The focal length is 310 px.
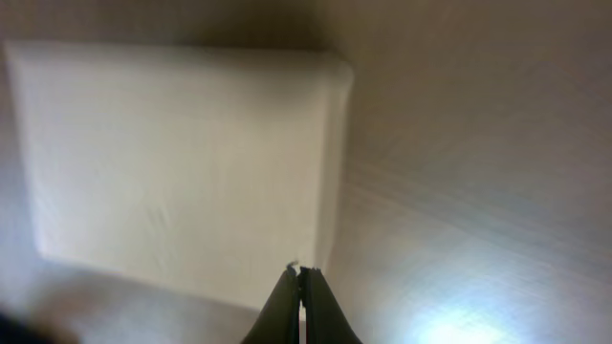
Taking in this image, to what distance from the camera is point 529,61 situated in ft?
0.660

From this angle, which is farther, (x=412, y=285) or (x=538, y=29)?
(x=412, y=285)

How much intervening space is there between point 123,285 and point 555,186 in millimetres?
408

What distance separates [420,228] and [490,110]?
0.099 meters

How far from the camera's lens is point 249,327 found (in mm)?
305

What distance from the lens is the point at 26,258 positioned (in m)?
0.370

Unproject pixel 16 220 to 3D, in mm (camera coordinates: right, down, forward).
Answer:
(-336, 58, 360)

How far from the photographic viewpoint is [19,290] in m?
0.385

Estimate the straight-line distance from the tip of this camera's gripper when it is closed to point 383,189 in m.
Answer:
0.163

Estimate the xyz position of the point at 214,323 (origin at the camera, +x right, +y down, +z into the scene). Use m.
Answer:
(-0.091, 0.156, 0.316)

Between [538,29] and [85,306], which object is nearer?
[538,29]

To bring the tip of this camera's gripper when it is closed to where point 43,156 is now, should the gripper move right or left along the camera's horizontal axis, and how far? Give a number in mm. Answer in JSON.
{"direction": "left", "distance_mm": 215}

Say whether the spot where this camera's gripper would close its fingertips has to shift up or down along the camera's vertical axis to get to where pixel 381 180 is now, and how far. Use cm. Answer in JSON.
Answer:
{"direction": "up", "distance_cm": 2.8}

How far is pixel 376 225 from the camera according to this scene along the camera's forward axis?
251 millimetres

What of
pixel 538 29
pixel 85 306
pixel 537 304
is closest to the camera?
pixel 538 29

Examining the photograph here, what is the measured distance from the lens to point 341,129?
241mm

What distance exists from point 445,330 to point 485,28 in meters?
0.232

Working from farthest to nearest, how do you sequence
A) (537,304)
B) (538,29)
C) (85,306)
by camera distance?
(85,306) > (537,304) > (538,29)

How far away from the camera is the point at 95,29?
0.918 feet

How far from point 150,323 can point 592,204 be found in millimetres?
414

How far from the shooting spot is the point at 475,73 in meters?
0.210

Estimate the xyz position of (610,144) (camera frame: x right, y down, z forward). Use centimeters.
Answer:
(19.9, -1.7, 19.9)

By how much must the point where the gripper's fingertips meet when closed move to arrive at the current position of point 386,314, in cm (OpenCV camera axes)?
(7.2, 8.9, 17.0)

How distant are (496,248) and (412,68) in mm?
148

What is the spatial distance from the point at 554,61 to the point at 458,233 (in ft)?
0.431

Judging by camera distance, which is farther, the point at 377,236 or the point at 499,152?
the point at 377,236

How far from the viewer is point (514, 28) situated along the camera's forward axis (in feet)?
0.654
